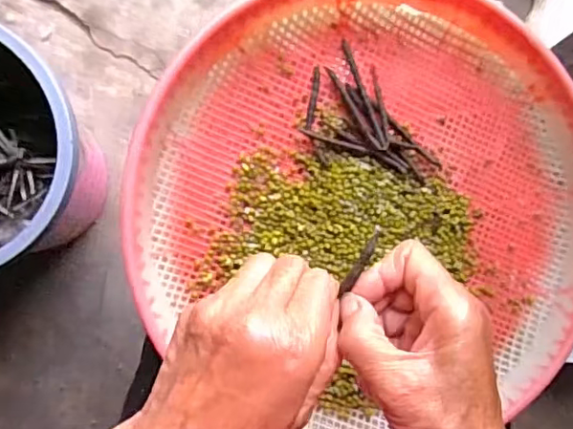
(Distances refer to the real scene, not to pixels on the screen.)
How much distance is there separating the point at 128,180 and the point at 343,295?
17.5cm

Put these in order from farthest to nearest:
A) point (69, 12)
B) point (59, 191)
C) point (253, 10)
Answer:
point (69, 12), point (59, 191), point (253, 10)

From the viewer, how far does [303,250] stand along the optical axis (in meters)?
0.434

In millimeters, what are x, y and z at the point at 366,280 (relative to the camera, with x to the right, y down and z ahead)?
(42, 34, 291)

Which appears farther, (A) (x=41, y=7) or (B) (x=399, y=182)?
(A) (x=41, y=7)

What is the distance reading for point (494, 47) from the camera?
1.459ft

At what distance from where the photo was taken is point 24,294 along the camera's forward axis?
83.3 cm

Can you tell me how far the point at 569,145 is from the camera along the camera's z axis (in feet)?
1.443

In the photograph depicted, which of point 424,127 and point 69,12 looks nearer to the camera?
point 424,127

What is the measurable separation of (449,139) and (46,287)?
614mm

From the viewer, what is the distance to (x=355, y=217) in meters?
0.437

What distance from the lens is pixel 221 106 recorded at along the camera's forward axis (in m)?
0.442

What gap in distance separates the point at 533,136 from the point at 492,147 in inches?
1.38

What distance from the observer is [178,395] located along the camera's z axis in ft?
0.832

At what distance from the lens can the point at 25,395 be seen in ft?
2.678

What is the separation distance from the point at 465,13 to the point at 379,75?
0.077 meters

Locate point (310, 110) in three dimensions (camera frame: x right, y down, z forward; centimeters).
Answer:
(2.1, -7.7, 44.5)

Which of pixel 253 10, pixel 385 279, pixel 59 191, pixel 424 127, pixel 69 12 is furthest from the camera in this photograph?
pixel 69 12

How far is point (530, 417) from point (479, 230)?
0.603 meters

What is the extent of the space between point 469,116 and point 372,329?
253 mm

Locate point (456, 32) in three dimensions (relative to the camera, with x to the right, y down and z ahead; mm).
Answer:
(135, -141, 453)

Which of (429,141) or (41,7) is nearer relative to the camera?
(429,141)

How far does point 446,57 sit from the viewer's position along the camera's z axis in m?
0.456
